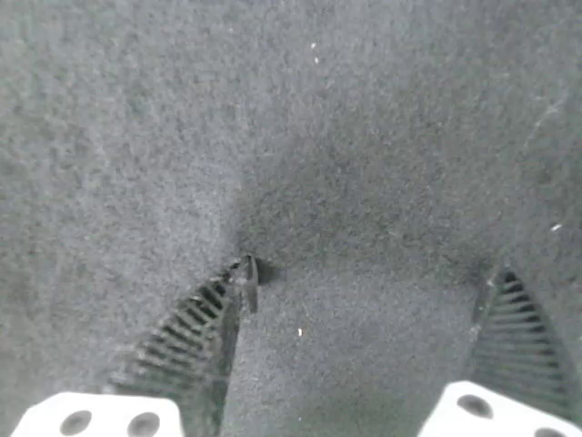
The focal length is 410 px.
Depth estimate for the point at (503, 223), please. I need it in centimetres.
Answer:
Approx. 11.7 centimetres
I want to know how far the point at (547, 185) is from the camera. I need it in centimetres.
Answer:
Approx. 11.3 centimetres
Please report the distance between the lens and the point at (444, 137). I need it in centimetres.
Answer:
Approx. 10.7 centimetres
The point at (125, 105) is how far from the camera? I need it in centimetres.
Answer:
Approx. 10.2 centimetres
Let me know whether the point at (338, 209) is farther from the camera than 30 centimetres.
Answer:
No
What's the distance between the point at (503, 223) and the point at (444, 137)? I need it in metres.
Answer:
Approx. 0.032 metres
